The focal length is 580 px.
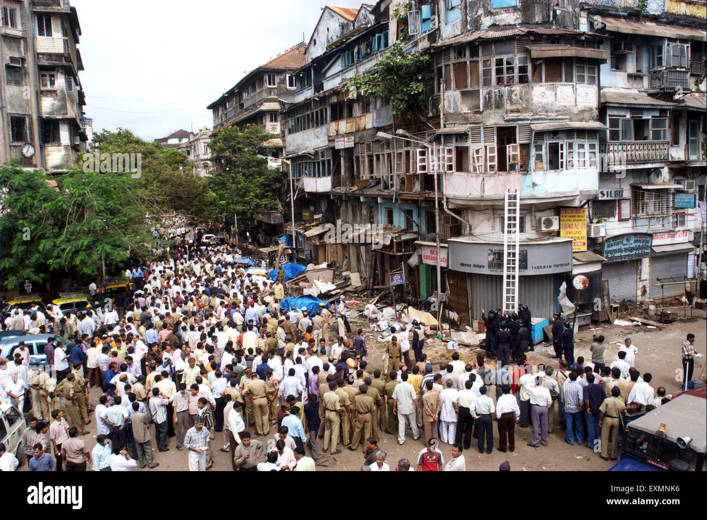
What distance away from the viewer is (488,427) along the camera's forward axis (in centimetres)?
1088

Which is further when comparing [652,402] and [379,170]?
[379,170]

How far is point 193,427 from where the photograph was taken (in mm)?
9977

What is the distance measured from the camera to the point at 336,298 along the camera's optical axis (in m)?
26.6

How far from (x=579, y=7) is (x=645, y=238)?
9.08 metres

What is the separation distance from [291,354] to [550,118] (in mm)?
12921

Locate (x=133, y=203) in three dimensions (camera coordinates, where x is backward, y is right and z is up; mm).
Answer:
(-26953, -10260, 2638)

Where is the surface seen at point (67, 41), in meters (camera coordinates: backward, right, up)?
(-34.94, -17.28, 13.25)

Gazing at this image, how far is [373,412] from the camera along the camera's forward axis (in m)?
11.2

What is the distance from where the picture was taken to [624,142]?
848 inches

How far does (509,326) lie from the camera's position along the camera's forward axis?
16.2 metres

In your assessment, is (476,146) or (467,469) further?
(476,146)

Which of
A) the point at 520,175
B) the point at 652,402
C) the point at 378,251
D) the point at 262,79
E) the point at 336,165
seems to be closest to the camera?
the point at 652,402

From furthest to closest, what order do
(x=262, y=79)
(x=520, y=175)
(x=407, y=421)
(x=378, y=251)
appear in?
(x=262, y=79) > (x=378, y=251) > (x=520, y=175) > (x=407, y=421)

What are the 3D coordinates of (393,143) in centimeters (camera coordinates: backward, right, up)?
(-2633, 182, 530)

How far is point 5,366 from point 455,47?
17134 millimetres

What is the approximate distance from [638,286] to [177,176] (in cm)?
3227

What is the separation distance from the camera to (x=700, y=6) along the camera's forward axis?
23.6 meters

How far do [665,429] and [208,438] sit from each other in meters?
6.95

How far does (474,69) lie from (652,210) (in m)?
9.20

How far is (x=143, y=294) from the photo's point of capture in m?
22.0

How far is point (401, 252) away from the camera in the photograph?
2469cm

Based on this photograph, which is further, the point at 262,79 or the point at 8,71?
the point at 262,79
